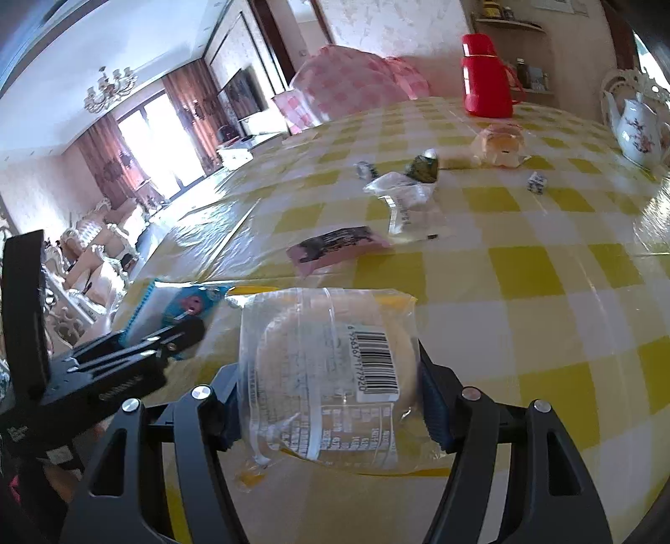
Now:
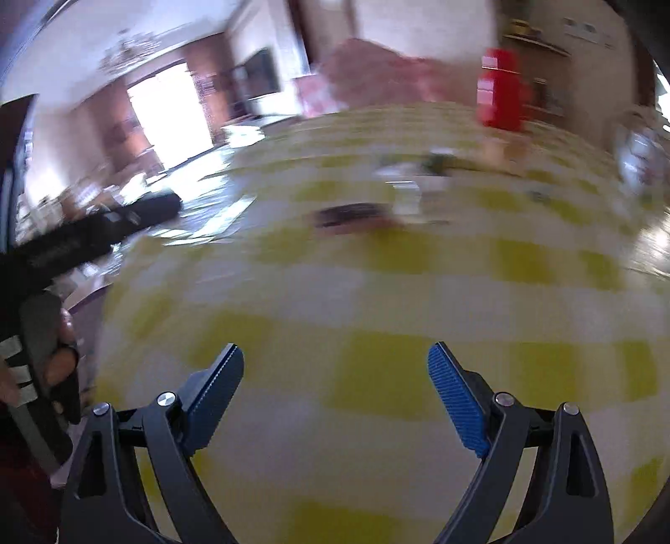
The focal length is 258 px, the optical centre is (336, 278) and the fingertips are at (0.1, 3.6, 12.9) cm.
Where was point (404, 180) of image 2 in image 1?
[390, 194]
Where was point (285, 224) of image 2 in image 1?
[272, 259]
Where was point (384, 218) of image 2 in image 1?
[367, 243]
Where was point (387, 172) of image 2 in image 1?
[373, 185]
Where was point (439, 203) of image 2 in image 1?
[430, 213]
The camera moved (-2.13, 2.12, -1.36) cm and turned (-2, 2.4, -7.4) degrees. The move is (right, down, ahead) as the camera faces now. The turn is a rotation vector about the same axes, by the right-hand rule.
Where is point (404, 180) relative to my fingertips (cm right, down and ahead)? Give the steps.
In image 1: (390, 194)
Lens distortion: too large to triangulate
Depth by eye ≈ 28.4 cm
Right of the camera ≈ 8.1 cm
Down from the camera ≈ -11.6 cm
Offset = (right, down, depth) - fingertips = (8.1, -11.6, 28.4) - (0.1, 3.6, 12.9) = (8.0, -15.2, 15.5) cm
Between the fingers? no
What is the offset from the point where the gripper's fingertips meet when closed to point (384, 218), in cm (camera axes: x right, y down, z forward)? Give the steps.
In image 1: (367, 243)
Lens distortion: small
Without the rotation = (367, 243) rotated by (2, -2.4, 7.4) degrees = (361, 238)
Shift in x = 361 - 384 = -23 px
Pixels from centre = 361 - 336 = 25 px
Depth = (focal length · move right - pixels from centre · move ahead) / shift = (258 · (-2.13) - 25 · (-1.36)) / (-23) = (-549.54 - (-34)) / (-23) = -515.54 / (-23) = 22.4 cm
Right of the camera ≈ 4.3 cm
Down from the camera ≈ -5.3 cm
Offset = (right, down, depth) - fingertips = (4.3, -5.3, 22.4) - (0.1, 3.6, 12.9) = (4.2, -8.9, 9.5) cm
Between the fingers? no
